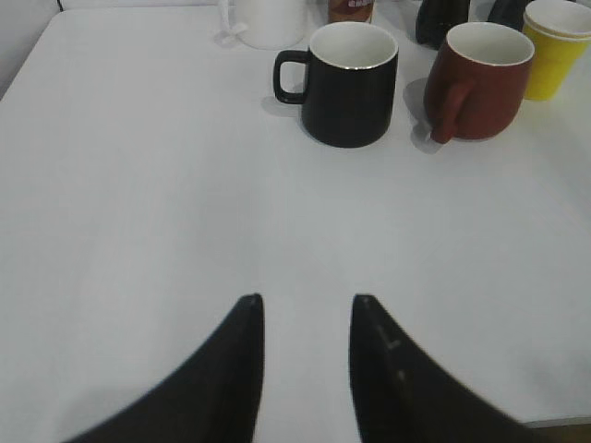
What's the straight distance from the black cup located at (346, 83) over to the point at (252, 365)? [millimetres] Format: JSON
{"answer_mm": 324}
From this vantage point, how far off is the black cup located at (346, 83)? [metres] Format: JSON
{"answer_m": 0.386}
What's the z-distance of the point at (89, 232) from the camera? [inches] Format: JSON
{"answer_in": 14.3}
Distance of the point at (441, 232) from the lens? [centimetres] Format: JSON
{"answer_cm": 36.3}
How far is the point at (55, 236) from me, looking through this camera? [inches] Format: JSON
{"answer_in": 14.2}
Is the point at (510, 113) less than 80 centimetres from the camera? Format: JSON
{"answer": true}
